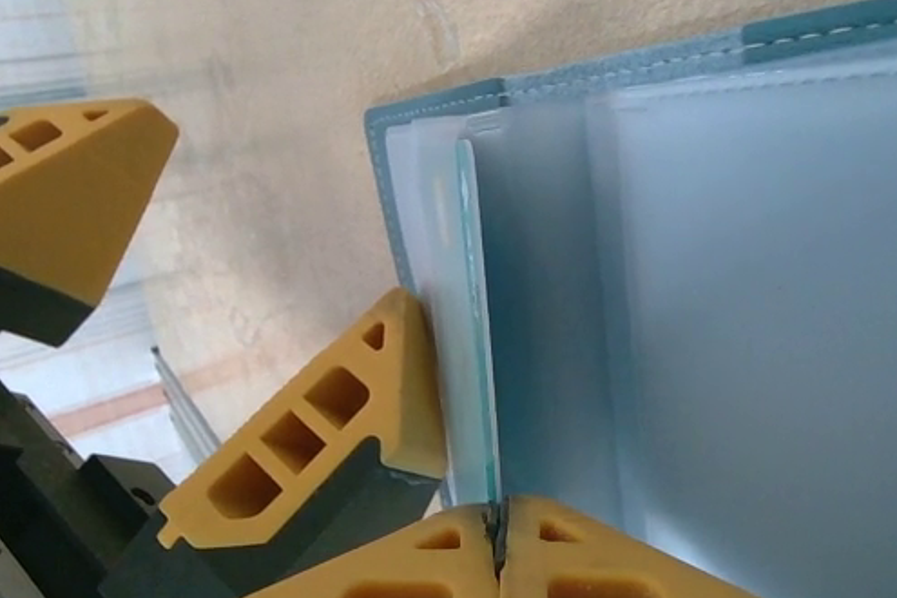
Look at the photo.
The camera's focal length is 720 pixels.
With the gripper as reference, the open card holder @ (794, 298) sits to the right.
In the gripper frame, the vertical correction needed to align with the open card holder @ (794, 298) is 3.4 centimeters up.
